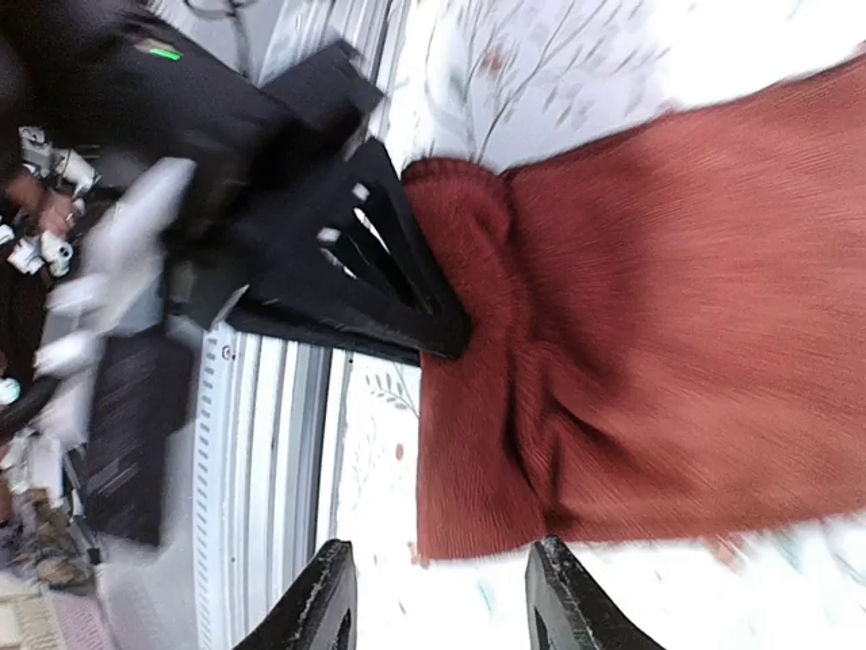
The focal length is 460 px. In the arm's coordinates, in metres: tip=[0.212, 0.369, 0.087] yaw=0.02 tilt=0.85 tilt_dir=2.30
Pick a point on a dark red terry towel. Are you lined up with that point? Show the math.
Dark red terry towel: pixel (659, 280)
Spot straight below the gripper: (562, 494)
Error right in the picture ≈ 0.038 m
Error up in the picture ≈ 0.071 m
Picture right, in the arm's axes = (cos(yaw), sin(yaw)) = (cos(0.02), sin(0.02)) = (1.000, 0.020)
Picture up, in the arm's axes = (-sin(yaw), cos(yaw)) = (-0.020, 1.000)
Move = error right × picture right + error up × picture up = 0.038 × (1.000, 0.020) + 0.071 × (-0.020, 1.000) = (0.037, 0.072) m
Target = tip + move = (0.212, 0.369) + (0.037, 0.072) = (0.249, 0.441) m
Length of the move = √(0.037² + 0.072²) = 0.081 m
Lined up (within 0.02 m)? 0.081 ≥ 0.02, so no
